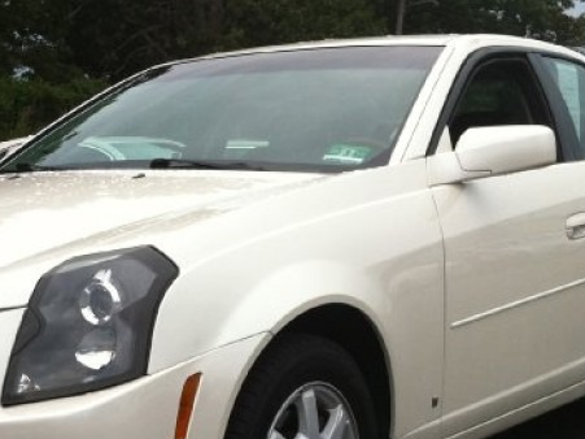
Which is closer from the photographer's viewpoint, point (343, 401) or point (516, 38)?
point (343, 401)

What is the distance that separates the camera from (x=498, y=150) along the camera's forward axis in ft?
11.5

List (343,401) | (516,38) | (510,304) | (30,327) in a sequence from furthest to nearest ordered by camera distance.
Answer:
(516,38) → (510,304) → (343,401) → (30,327)

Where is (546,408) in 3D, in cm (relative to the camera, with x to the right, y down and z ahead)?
(84, 63, 406)

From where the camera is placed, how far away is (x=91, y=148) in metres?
3.99

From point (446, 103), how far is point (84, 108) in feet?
4.77

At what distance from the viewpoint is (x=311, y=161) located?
347 cm

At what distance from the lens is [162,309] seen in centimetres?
251

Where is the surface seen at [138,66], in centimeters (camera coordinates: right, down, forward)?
(-492, -484, 3840)

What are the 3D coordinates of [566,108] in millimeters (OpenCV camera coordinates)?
(973, -392, 4465)

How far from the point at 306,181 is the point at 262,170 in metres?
0.26

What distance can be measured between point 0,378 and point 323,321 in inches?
36.4

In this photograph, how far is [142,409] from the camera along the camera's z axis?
7.92 feet

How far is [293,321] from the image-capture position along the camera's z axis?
9.41ft

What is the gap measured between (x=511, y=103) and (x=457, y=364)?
117cm

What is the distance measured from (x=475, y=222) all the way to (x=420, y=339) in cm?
47

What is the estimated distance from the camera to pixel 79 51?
127 ft

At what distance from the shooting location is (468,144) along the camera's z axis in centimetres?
349

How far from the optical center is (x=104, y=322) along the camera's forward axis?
2.47 meters

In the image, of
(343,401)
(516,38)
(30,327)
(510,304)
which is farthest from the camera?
(516,38)

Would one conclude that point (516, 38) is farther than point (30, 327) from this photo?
Yes

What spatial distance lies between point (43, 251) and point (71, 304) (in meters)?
0.23

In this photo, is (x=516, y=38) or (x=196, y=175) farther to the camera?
(x=516, y=38)
